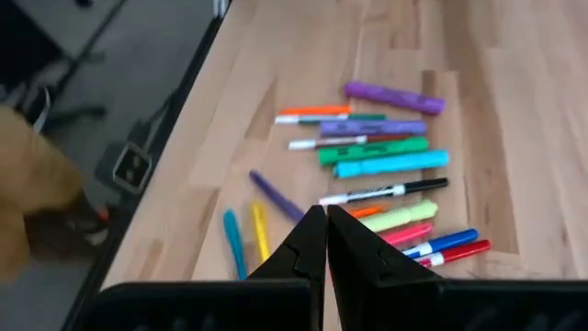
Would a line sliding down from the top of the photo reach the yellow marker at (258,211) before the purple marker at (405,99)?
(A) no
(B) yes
A

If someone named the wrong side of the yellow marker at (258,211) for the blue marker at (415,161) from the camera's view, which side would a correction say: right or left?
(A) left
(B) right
B

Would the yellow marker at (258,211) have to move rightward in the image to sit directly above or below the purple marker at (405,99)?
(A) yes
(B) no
A

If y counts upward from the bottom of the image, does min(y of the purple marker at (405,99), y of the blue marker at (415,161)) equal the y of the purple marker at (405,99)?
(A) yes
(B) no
B

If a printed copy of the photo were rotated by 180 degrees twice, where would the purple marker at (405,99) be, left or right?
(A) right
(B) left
A

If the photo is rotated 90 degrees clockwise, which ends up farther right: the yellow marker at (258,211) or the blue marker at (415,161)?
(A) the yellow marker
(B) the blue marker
B

